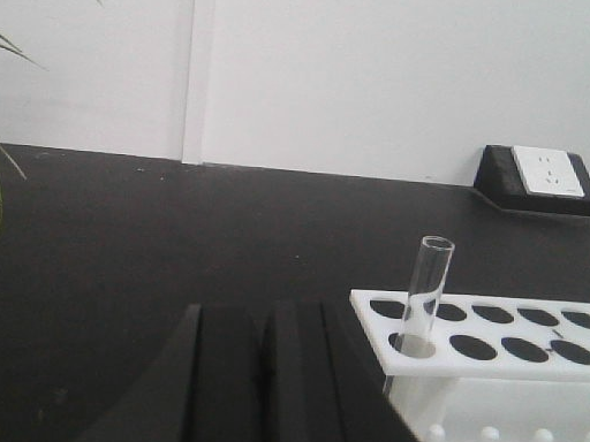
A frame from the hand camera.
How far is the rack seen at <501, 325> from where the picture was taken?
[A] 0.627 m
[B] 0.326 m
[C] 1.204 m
B
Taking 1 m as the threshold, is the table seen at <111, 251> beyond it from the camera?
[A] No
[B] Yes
A
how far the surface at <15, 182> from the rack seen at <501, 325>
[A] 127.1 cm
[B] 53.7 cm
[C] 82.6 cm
B
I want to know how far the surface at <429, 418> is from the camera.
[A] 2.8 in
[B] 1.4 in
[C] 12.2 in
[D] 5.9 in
C
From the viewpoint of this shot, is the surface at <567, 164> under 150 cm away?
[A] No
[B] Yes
B
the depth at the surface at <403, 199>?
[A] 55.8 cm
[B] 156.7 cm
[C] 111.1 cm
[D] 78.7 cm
D
